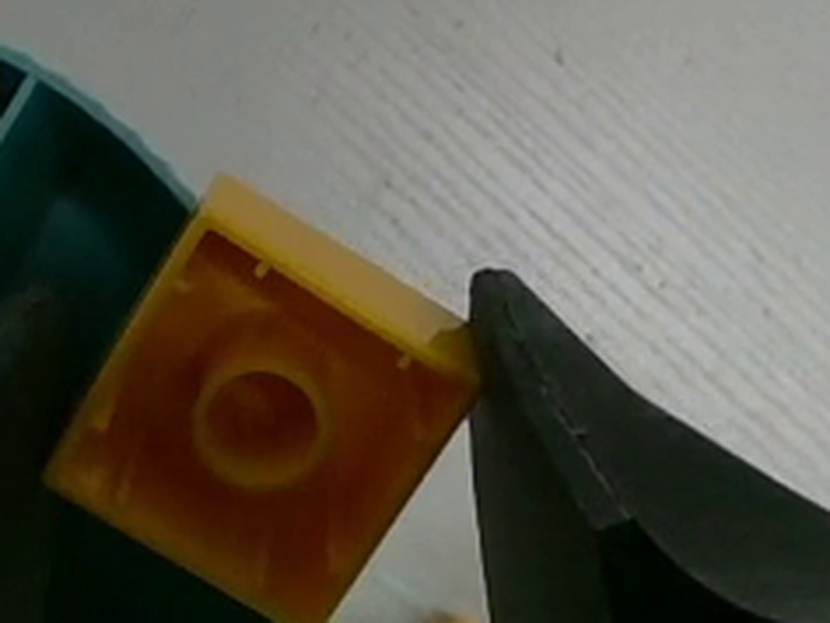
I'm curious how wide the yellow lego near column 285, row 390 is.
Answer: 0.031 m
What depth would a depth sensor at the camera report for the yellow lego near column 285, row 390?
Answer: 0.133 m
